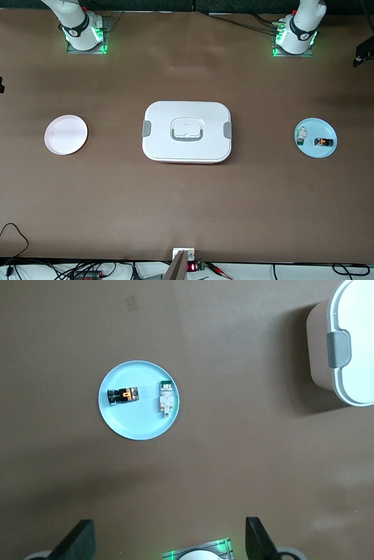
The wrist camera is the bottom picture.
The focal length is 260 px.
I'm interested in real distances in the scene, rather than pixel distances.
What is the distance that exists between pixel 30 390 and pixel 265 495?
640 mm

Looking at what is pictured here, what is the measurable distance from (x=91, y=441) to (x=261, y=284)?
1.758 feet

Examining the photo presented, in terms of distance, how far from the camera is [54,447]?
2.032 feet

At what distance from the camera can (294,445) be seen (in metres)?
0.659

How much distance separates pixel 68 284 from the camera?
548 mm

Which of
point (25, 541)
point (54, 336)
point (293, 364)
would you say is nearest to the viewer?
point (54, 336)

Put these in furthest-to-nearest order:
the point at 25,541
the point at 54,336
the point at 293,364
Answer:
the point at 25,541 > the point at 293,364 > the point at 54,336

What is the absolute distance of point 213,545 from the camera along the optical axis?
707mm

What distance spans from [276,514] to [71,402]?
0.610 m

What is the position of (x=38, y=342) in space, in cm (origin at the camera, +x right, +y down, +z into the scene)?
(-32.9, -17.3, 56.9)

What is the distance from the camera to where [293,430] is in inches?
25.59

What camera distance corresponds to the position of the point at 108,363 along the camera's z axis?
58.8 centimetres

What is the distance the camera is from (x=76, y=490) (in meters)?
0.646

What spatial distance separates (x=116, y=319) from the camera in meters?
0.569

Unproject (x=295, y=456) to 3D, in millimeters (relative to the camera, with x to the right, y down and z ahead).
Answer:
(286, 97, 666)

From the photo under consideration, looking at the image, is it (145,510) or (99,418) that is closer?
(99,418)

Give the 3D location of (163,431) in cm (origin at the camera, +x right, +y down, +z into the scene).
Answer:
(-5.5, 2.7, 61.1)

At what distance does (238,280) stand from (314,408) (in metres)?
0.354

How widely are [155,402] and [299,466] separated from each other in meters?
0.412

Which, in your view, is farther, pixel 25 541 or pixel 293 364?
pixel 25 541

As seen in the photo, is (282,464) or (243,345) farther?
(282,464)

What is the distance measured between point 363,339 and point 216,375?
11.61 inches

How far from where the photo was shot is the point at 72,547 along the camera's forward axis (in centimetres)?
11.9
